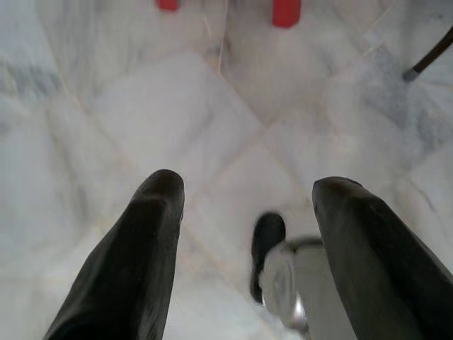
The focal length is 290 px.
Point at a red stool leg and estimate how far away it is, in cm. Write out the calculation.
Position in the image: (288, 13)
Endpoints: (273, 13), (300, 13)
Size in pixels = 300 - 273 = 27 px
True size ~ 5.9 cm
Distance = focal length * true size / size in pixels = 290 * 5.9 / 27 = 63.4 cm
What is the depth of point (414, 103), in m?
0.655
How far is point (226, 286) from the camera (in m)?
0.622
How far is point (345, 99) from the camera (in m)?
0.655
